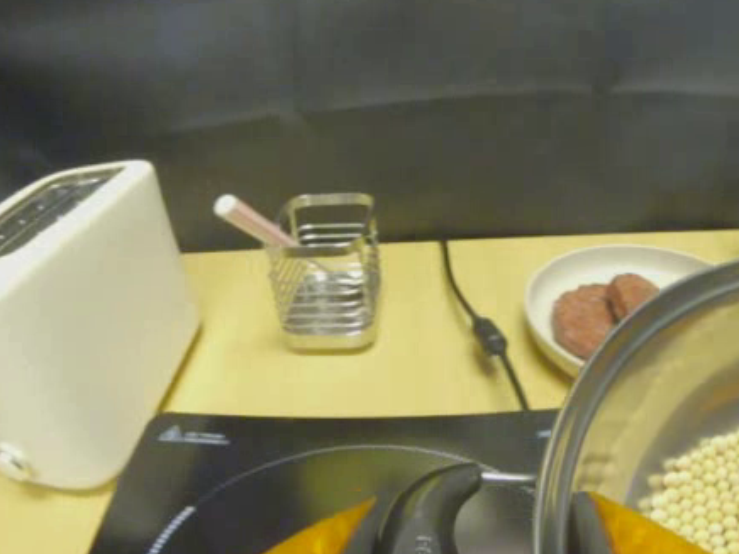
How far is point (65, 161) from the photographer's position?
55.9 centimetres

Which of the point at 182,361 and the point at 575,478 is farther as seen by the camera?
the point at 182,361

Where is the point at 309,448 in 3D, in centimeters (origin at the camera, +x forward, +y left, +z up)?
(26.6, 3.4, -9.9)

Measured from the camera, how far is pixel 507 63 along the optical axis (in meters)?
0.508

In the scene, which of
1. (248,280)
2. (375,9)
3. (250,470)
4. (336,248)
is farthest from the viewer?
(248,280)

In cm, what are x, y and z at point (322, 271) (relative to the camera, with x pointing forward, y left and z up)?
(42.7, 3.7, 0.4)

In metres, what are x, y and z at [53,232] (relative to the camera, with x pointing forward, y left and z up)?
(0.292, 0.196, 0.029)

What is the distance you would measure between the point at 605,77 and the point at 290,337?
1.434ft

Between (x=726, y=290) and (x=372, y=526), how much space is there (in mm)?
165

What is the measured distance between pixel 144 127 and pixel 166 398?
1.093ft

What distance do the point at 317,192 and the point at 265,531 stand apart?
17.10 inches

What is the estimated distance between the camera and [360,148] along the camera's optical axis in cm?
56.1

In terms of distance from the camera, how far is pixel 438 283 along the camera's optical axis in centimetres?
51.8

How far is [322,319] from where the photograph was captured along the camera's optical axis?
0.437 metres

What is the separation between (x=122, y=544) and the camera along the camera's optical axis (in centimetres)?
22.0

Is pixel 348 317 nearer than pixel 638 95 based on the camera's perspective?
Yes

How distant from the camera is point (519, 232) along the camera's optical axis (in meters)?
0.602

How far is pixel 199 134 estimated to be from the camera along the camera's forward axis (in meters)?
0.551

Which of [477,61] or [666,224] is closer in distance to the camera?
[477,61]

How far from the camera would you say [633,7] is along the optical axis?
1.512 feet

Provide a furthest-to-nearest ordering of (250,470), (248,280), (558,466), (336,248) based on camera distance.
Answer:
(248,280) → (336,248) → (250,470) → (558,466)

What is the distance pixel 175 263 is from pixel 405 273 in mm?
226

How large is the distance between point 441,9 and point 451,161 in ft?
0.613
